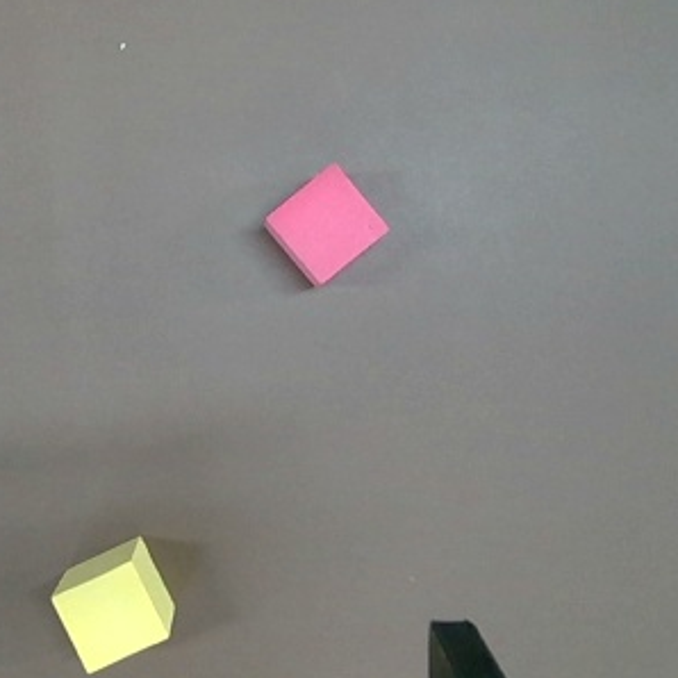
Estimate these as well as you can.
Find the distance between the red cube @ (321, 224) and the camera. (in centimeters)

About 58.7 centimeters.

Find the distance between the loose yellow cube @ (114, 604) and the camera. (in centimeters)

About 59.8 centimeters.

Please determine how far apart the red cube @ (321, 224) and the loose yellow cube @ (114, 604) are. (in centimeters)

About 29.2 centimeters.

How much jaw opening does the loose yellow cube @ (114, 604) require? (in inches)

About 3.0 inches.

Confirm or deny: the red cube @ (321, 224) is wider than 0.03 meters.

yes

